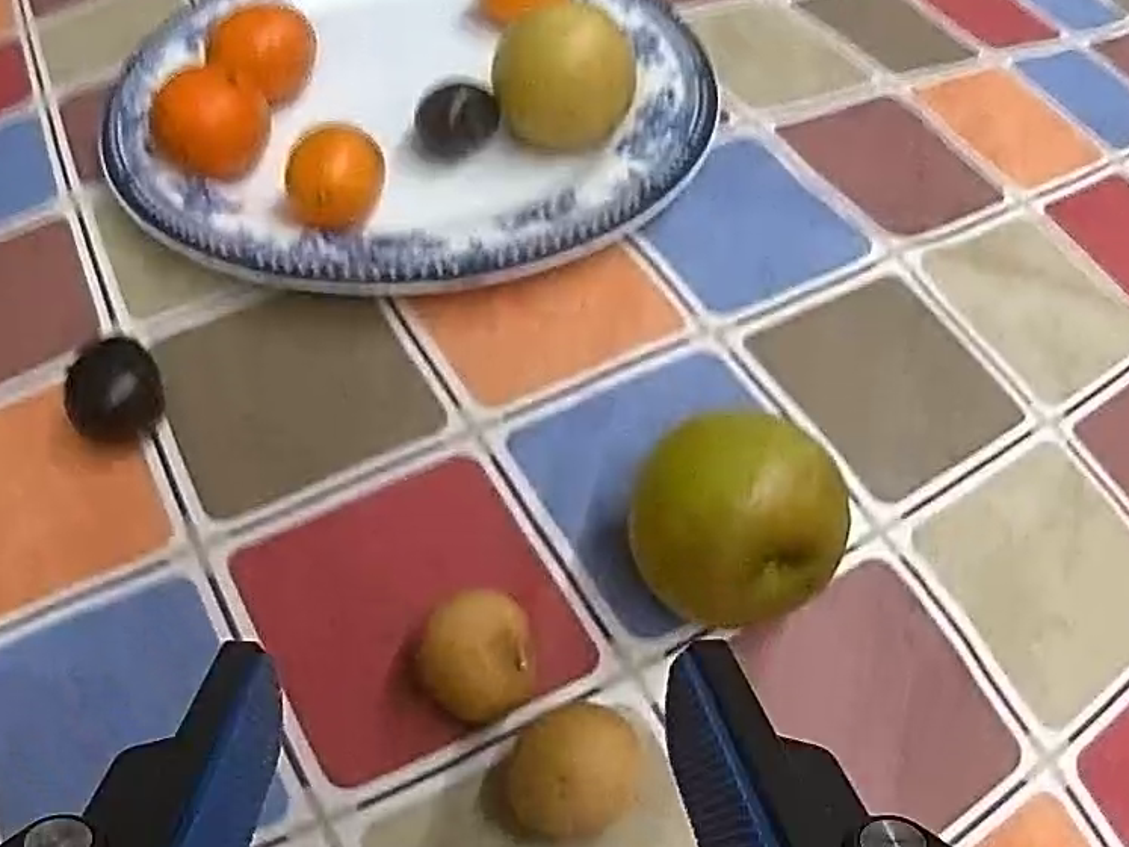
<question>After turning the image 90 degrees clockwise, is the dark plum below or above the green pear?</question>
<answer>Above.</answer>
<question>In Hebrew reading order, which of the dark plum or the green pear would be read last?</question>
<answer>The dark plum.</answer>
<question>Suppose the photo is turned upside down. Does the green pear end up nearer the bottom than the dark plum?</question>
<answer>No.</answer>
<question>If you slide a card upward over the picture from the bottom, which of the green pear or the dark plum disappears sooner?</question>
<answer>The green pear.</answer>
